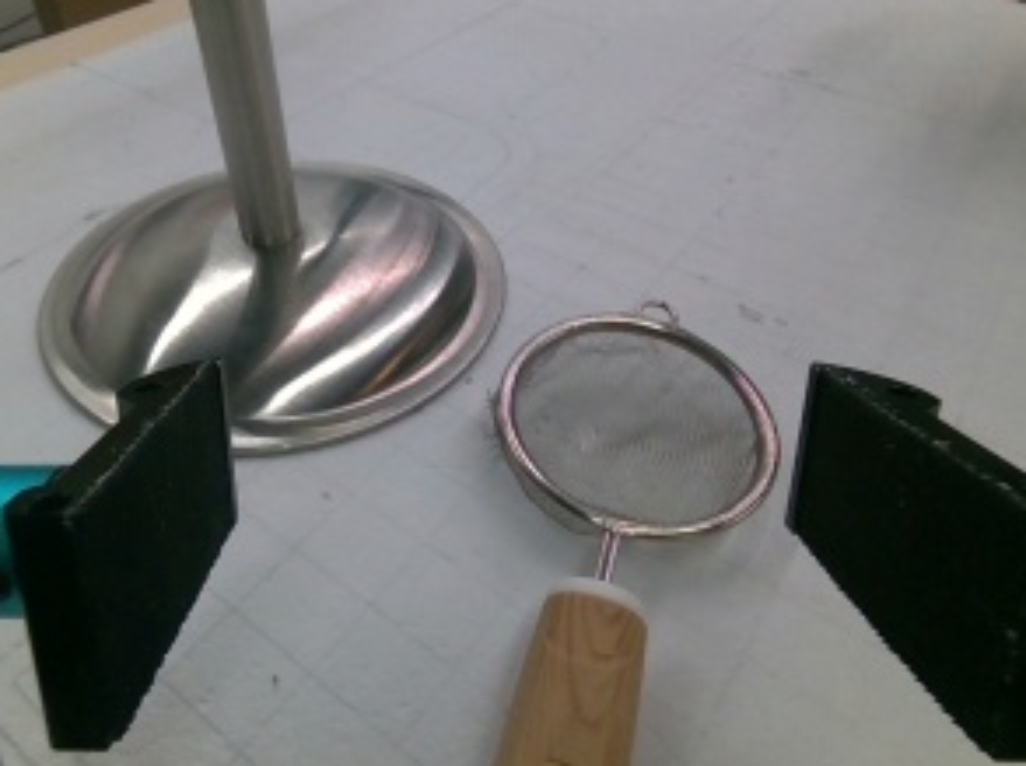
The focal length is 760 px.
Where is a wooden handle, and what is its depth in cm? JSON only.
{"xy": [576, 708], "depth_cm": 13.4}
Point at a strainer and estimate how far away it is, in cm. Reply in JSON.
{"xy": [632, 410], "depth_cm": 21.3}
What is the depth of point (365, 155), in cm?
31.9
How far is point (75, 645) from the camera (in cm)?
6.7
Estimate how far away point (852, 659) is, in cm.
16.1
